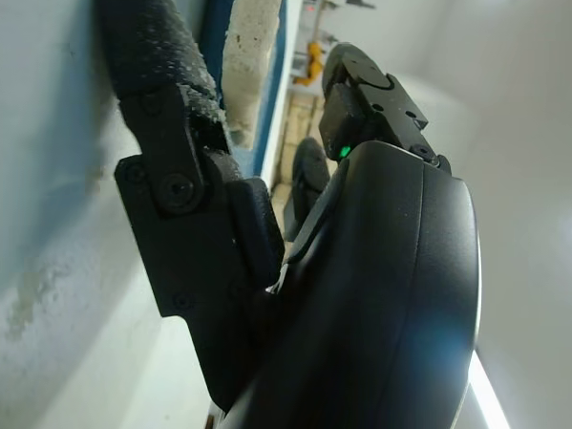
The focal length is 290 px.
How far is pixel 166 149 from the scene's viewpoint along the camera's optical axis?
69 mm

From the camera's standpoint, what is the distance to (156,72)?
0.068 metres

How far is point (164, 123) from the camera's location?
0.069 m

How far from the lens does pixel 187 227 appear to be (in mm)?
73

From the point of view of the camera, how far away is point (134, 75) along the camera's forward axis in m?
0.068

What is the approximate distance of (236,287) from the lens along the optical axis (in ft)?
0.242

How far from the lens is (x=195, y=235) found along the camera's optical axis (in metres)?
0.073

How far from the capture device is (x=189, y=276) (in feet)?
0.243

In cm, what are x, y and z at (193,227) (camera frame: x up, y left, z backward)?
(-0.3, 2.4, -7.3)

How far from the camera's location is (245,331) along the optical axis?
75 mm

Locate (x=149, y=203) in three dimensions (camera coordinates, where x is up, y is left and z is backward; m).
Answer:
(0.003, 0.035, -0.072)
